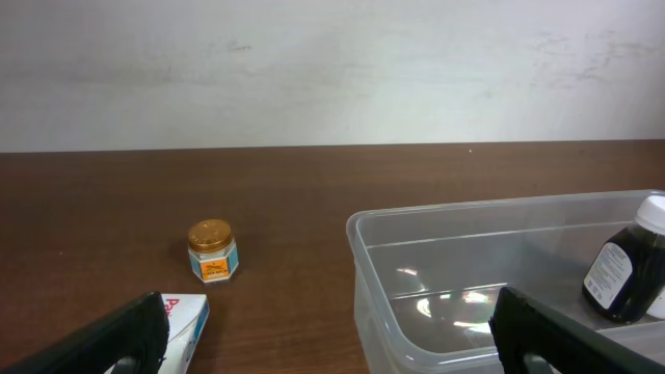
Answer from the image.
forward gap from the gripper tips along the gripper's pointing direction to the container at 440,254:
17 cm
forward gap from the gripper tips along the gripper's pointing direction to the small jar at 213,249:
18 cm
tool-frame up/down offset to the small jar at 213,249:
down: 11 cm
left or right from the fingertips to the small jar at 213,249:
left
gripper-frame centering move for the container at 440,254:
right: 9 cm; down: 11 cm
